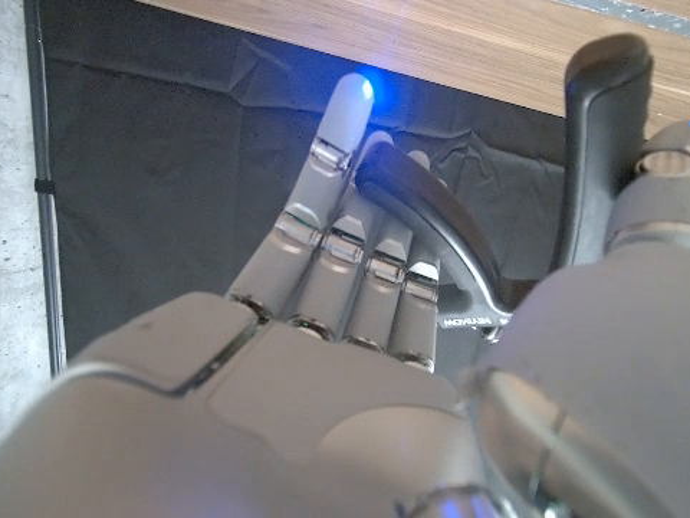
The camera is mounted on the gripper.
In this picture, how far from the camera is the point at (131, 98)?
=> The point at (131, 98) sits about 0.629 metres away.
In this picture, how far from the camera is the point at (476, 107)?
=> The point at (476, 107) sits about 0.500 metres away.
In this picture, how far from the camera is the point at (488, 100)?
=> The point at (488, 100) sits about 0.497 metres away.
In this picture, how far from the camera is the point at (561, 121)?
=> The point at (561, 121) sits about 0.481 metres away.
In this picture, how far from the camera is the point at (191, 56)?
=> The point at (191, 56) sits about 0.590 metres away.
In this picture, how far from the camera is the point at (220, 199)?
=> The point at (220, 199) sits about 0.616 metres away.
